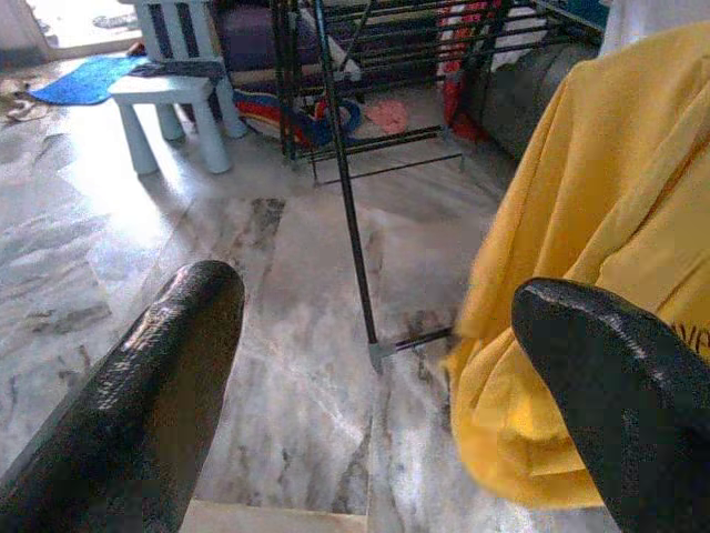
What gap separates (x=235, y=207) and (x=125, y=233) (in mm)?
305

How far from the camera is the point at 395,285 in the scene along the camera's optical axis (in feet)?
3.59

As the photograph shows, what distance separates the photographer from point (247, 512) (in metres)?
0.75

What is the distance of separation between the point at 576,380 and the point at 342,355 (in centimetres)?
89.8

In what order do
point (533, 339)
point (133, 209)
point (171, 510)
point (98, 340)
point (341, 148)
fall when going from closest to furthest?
point (171, 510) < point (533, 339) < point (341, 148) < point (98, 340) < point (133, 209)

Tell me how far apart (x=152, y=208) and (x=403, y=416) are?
3.105 feet

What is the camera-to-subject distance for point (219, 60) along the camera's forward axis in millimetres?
1438

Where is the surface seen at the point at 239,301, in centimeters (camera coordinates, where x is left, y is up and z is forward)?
(2.6, -0.8, 9.8)

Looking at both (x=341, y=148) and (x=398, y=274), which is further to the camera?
(x=398, y=274)

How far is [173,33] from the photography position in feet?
4.62

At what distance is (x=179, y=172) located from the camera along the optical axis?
1451 mm

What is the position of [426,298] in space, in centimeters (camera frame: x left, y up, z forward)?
(-15.7, -7.6, 106.8)

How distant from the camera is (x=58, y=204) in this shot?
4.405ft

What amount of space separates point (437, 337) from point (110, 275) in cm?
82.0

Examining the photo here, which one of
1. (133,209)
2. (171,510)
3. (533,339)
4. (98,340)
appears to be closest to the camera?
(171,510)

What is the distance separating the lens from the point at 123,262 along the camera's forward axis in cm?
116.6

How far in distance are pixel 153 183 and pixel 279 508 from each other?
1.06m

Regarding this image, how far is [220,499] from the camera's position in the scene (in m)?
0.77

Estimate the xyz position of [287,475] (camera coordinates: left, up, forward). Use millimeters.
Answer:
(126, -367, 790)

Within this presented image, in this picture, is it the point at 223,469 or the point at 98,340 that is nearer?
the point at 223,469

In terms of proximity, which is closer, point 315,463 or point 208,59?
point 315,463

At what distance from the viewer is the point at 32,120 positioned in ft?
5.60

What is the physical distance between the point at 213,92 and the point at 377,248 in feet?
2.65
